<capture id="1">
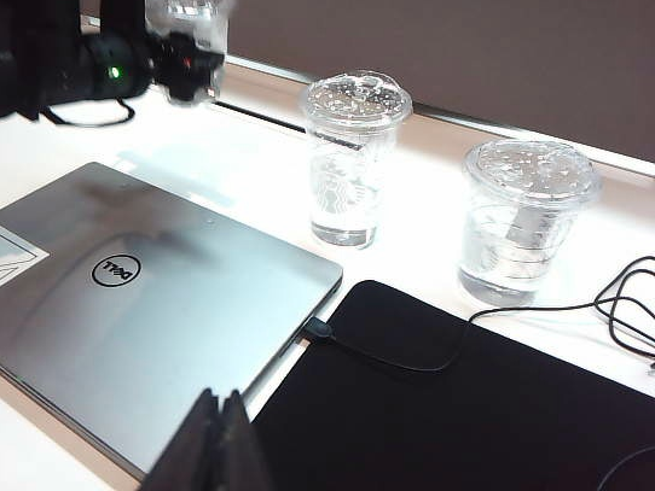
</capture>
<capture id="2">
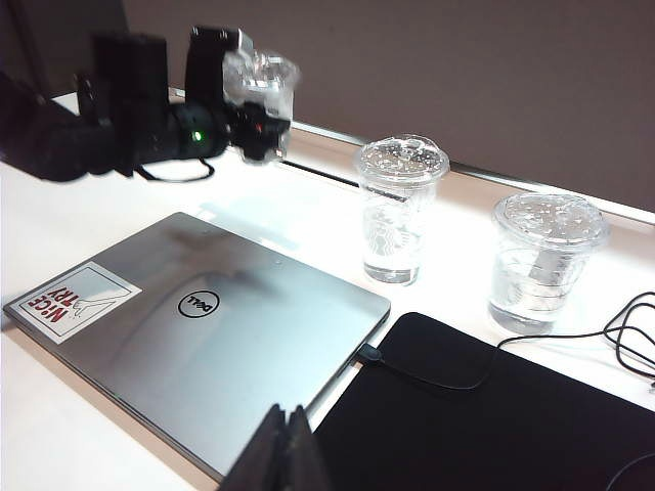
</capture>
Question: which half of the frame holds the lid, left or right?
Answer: Right.

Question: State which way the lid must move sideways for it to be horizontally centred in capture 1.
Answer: Left.

